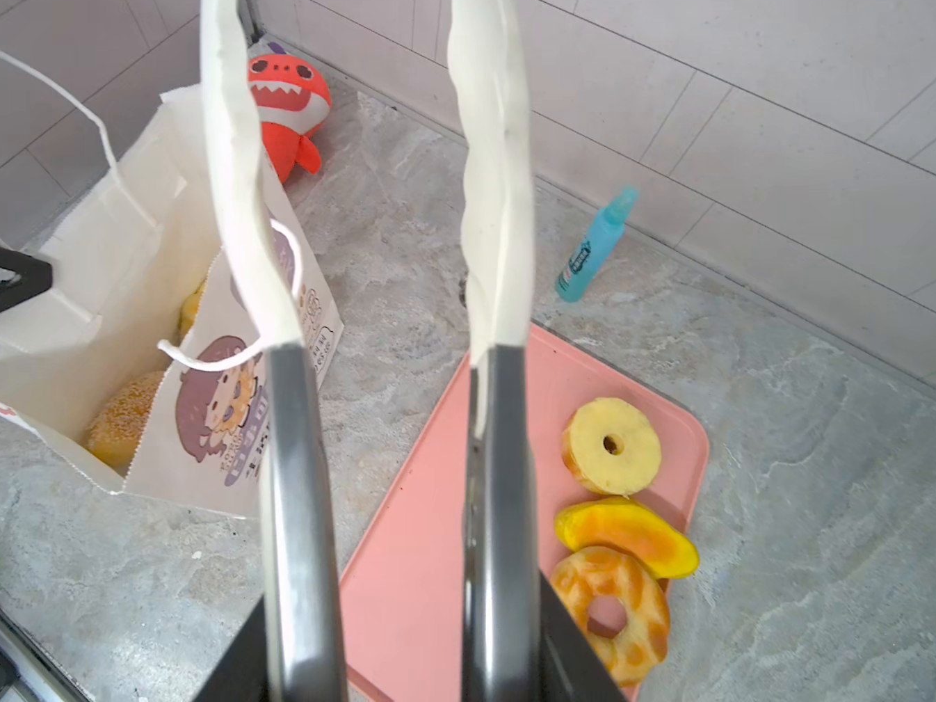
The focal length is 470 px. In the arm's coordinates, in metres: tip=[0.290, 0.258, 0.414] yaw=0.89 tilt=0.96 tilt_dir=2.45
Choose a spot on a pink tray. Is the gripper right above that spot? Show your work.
Pink tray: pixel (405, 570)
Spot straight below the gripper: (396, 589)
Gap right in the image ~ 0.009 m
Gap up in the image ~ 0.015 m
Image right, in the arm's axes = (cos(yaw), sin(yaw)) = (cos(0.89), sin(0.89)) = (0.629, 0.777)
Image up, in the arm's axes = (-sin(yaw), cos(yaw)) = (-0.777, 0.629)
Move = gap right * image right + gap up * image up = 0.009 * (0.629, 0.777) + 0.015 * (-0.777, 0.629) = (-0.006, 0.016) m
New position = tip + move = (0.290, 0.258) + (-0.006, 0.016) = (0.284, 0.274) m
Distance to move = sqrt((-0.006)**2 + 0.016**2) = 0.017 m
Lined up (within 0.02 m)? 0.017 < 0.02, so yes
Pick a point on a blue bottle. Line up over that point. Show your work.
Blue bottle: pixel (608, 225)
Spot straight below the gripper: (396, 589)
Gap right in the image ~ 0.208 m
Gap up in the image ~ 0.290 m
Image right, in the arm's axes = (cos(yaw), sin(yaw)) = (cos(0.89), sin(0.89)) = (0.629, 0.777)
Image up, in the arm's axes = (-sin(yaw), cos(yaw)) = (-0.777, 0.629)
Move = gap right * image right + gap up * image up = 0.208 * (0.629, 0.777) + 0.290 * (-0.777, 0.629) = (-0.094, 0.344) m
New position = tip + move = (0.290, 0.258) + (-0.094, 0.344) = (0.196, 0.602) m
Distance to move = sqrt((-0.094)**2 + 0.344**2) = 0.357 m
Lined up before moving (within 0.02 m)? 0.357 >= 0.02, so no
